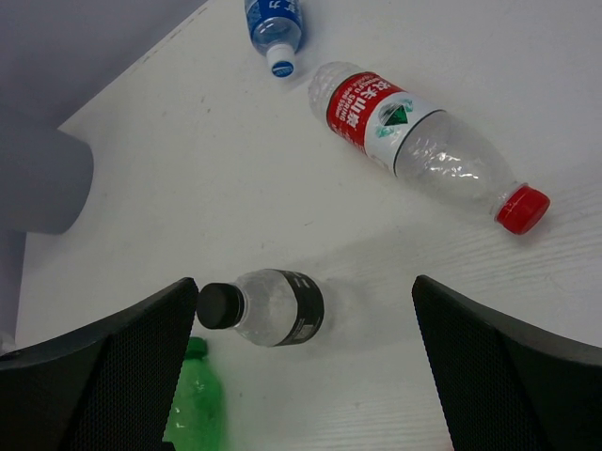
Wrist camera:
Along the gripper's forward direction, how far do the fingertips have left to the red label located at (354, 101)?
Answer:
around 20.1 cm
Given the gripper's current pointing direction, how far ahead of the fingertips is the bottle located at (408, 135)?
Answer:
around 15.1 cm
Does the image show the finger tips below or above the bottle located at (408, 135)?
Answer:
below
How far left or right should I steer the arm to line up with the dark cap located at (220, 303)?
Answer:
5.7 cm left
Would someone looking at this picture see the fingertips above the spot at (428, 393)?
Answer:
yes
